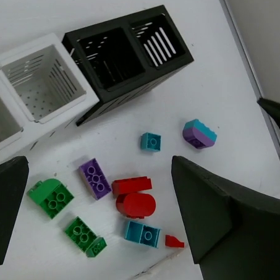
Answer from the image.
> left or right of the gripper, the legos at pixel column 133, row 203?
Right
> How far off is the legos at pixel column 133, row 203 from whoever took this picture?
40.8 cm
